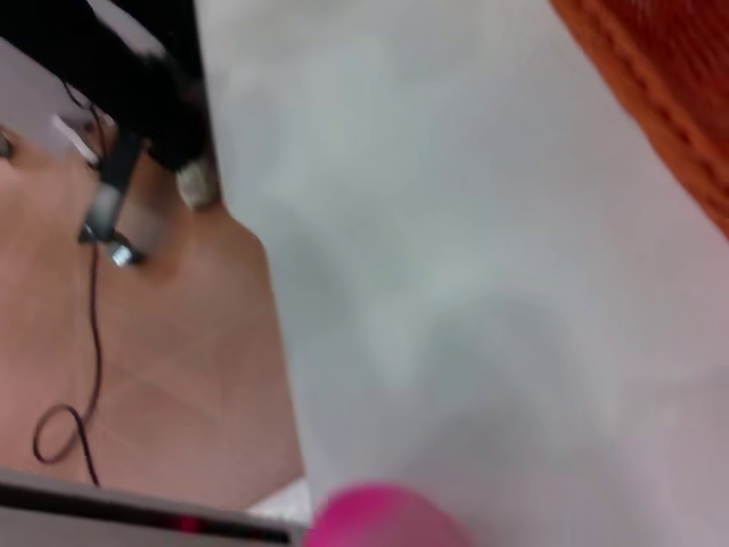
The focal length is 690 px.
In this picture, how far from the camera is the floor at pixel (x=138, y=354)? Round it. Answer in a sentence. The distance from the camera to the floor at pixel (x=138, y=354) is 66 in.
Tell me the distance from the camera to the spot at pixel (x=81, y=119). Round it. Answer in a sentence. By my estimate, the spot at pixel (x=81, y=119) is 83 in from the camera.
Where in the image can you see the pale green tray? I can't tell, because I don't see any pale green tray.
Is the spot at pixel (x=234, y=96) in front of the spot at pixel (x=183, y=426), as seen from the camera? yes
